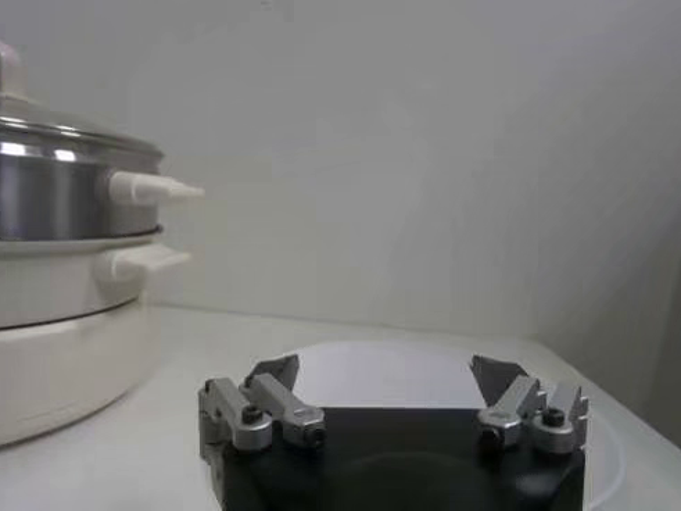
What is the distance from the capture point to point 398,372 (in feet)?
1.704

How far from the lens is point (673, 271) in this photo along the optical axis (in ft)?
2.315

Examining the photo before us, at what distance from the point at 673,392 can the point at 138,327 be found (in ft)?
2.738

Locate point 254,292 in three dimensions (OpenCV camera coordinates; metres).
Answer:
(-0.133, 0.058, 0.720)

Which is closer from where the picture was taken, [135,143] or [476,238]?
[135,143]

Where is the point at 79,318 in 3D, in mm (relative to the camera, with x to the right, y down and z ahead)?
(-195, 47, 350)

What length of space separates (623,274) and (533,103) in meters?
0.311

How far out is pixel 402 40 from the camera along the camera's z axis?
0.659 meters

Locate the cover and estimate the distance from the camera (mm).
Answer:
(29, 124), 299 mm

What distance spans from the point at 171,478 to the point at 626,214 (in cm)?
71.6

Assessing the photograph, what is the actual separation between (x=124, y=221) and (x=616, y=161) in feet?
2.249

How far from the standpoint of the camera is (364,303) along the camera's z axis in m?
0.719

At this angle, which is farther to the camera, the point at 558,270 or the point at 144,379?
the point at 558,270

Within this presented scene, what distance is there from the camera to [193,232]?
0.709m

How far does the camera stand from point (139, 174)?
0.364 m

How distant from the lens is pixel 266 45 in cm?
66.7

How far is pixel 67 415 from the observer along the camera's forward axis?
0.346 meters

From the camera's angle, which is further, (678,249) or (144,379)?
(678,249)
